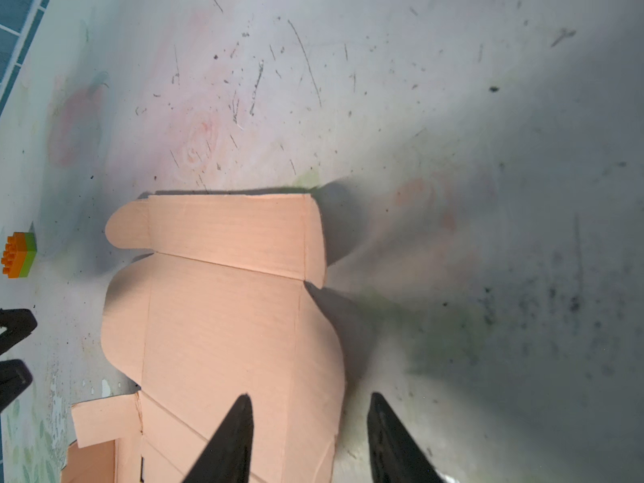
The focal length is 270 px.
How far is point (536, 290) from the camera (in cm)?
8.9
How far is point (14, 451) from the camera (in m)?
0.459
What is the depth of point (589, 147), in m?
0.082
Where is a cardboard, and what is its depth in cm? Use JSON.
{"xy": [217, 327], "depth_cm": 17.2}
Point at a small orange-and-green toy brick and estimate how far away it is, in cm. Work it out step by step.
Position in the image: (18, 257)
Opposite edges: (12, 278), (25, 232)
Size in the image = √((25 - 12)² + (278 - 232)²) = 48 px
Real size ≈ 7.0 cm
Depth = focal length · real size / size in the image = 270 · 7.0 / 48 = 39.4 cm
